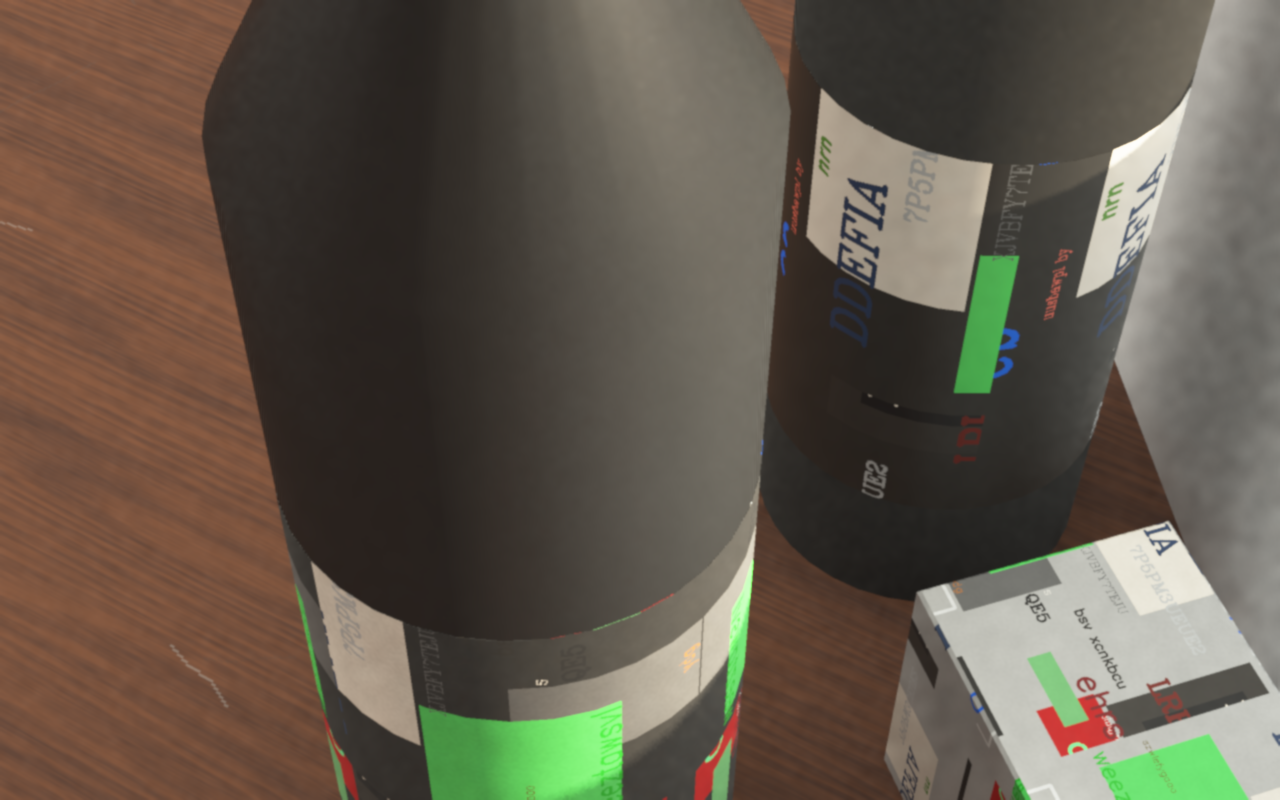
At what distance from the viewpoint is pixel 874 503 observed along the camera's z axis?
493 mm

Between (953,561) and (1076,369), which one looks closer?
(1076,369)

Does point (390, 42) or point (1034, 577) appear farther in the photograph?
point (1034, 577)

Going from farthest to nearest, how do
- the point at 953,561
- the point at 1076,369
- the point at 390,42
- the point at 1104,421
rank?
the point at 1104,421
the point at 953,561
the point at 1076,369
the point at 390,42

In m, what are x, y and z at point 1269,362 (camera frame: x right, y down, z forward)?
(0.149, -0.009, 0.466)

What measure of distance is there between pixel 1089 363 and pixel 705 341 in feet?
0.658

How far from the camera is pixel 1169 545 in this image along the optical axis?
1.447 feet

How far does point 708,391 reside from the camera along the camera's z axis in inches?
11.76

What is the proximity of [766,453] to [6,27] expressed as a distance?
32.4 cm

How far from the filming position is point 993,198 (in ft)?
1.343

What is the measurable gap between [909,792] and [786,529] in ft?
0.281

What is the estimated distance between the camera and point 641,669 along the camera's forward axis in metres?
0.342

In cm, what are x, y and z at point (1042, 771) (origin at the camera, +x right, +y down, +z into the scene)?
(8.3, 7.6, 40.3)

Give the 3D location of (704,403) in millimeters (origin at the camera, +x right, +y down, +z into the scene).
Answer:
(10, 1, 300)

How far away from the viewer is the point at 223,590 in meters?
0.520

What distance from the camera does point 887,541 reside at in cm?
50.3

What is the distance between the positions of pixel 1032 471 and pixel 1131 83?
0.123 meters

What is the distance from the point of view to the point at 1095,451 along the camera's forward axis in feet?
1.816

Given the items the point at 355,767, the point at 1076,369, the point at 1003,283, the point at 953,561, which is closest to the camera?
the point at 355,767

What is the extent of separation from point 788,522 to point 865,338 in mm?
88

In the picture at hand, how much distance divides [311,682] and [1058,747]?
0.640 feet

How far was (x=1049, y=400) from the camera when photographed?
46.5 centimetres

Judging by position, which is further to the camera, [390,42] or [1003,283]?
[1003,283]
